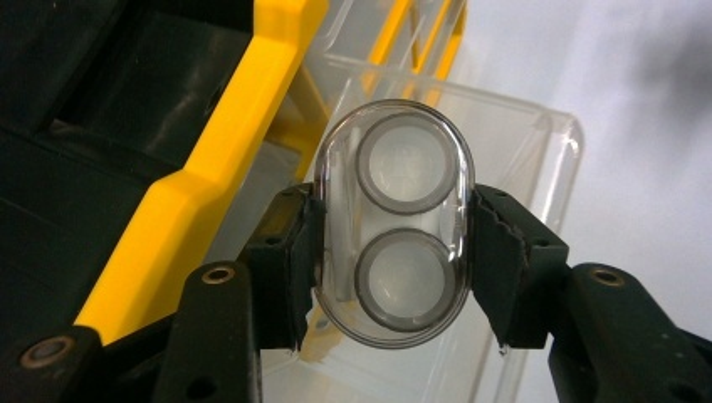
Ranking the point at column 692, row 256 and the point at column 155, row 256 by depth, the farther comes out as the point at column 692, row 256.
The estimated depth of the point at column 10, row 160 from the camera is one hundred fourteen millimetres.
Seen from the camera, of the point at column 617, row 155 and the point at column 296, row 96 the further one is the point at column 617, row 155.
Along the camera's viewing axis, the point at column 556, row 195 is three hundred eighty-one millimetres out.
The Euclidean distance from the point at column 617, row 155 to the point at column 645, row 98 measures seventy-eight millimetres.
From the lens, the point at column 645, row 98 is about four hundred two millimetres away.
In the real scene, the point at column 155, row 256 and the point at column 10, row 160 are separated by sixty-five millimetres, point to point.
The point at column 296, row 96 and the point at column 692, row 256 sit about four hundred thirteen millimetres from each other.
